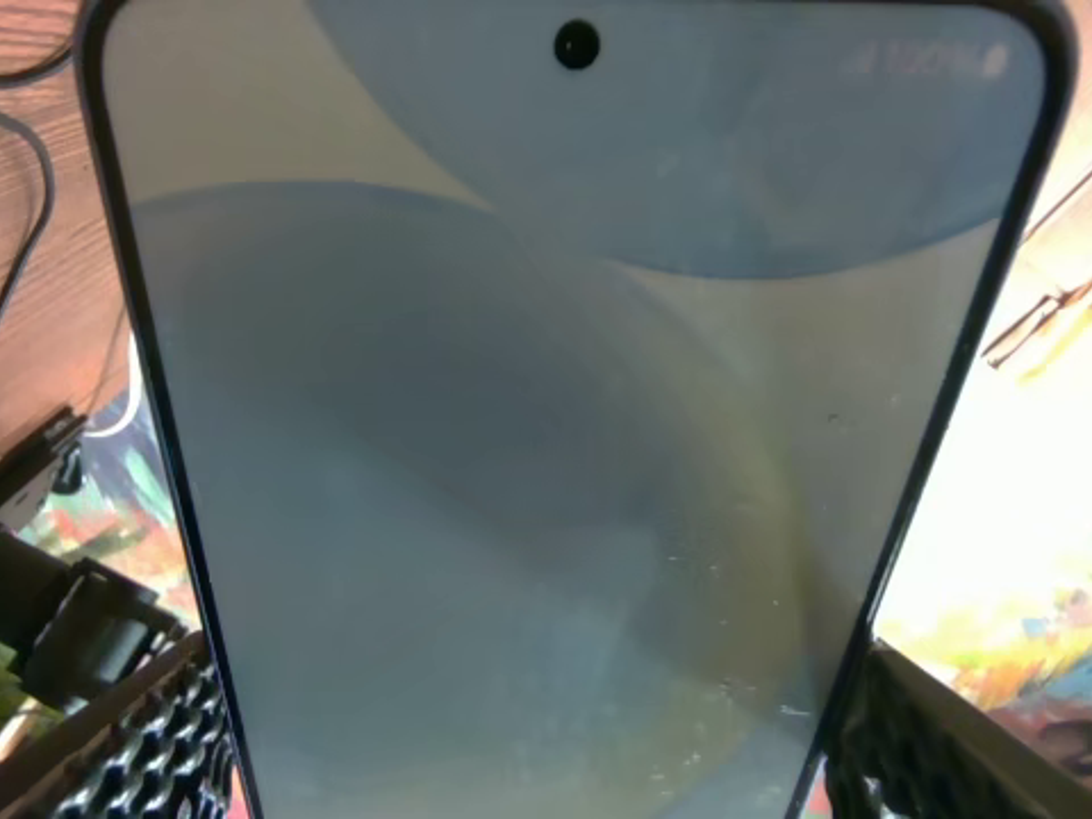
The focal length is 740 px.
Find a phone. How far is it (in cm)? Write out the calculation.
Position in the image: (563, 251)
Endpoints: (155, 409), (947, 409)
Apparent size = 947 - 155 = 792 px
Real size ≈ 7.4 cm
Distance from the camera = focal length × real size / apparent size = 740 × 7.4 / 792 = 6.9 cm
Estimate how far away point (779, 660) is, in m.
0.081
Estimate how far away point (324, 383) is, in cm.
6.9
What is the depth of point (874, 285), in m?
0.062
